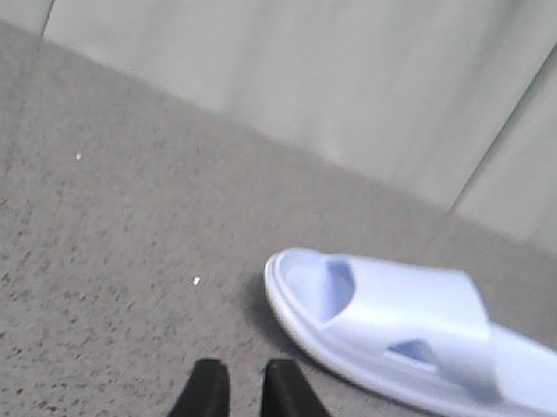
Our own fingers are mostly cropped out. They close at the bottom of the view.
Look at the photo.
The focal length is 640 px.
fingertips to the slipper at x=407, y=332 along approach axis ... 210mm
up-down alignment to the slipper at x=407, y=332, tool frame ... 108mm down
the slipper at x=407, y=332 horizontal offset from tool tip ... 89mm to the right
